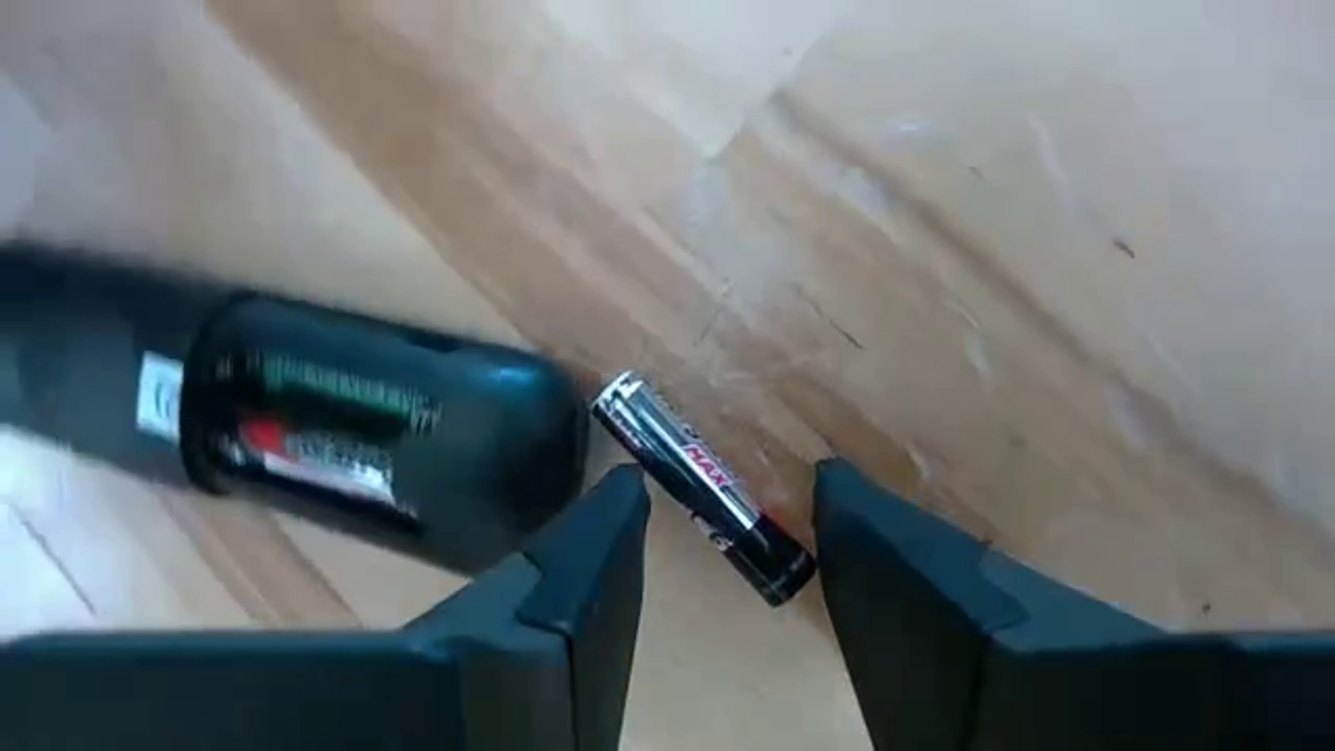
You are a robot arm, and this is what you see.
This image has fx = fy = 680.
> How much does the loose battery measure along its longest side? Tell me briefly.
At its longest, the loose battery measures roughly 1.5 inches.
